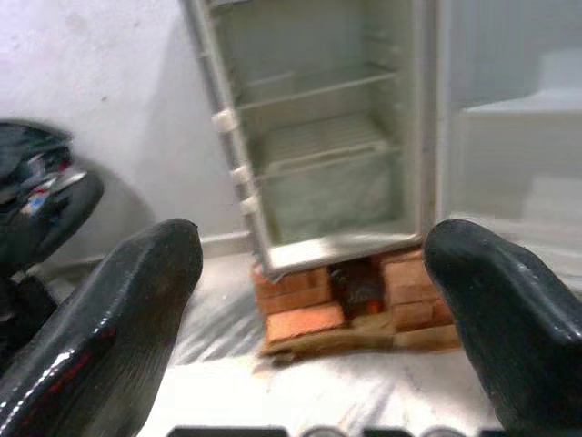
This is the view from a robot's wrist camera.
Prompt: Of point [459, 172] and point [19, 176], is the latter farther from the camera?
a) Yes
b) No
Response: a

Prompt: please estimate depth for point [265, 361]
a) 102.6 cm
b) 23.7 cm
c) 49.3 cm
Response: a

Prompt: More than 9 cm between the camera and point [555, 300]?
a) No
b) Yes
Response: a

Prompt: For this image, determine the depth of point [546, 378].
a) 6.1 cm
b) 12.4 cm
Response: a

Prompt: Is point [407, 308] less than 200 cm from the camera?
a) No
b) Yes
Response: b

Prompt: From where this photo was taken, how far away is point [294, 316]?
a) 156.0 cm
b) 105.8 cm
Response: b

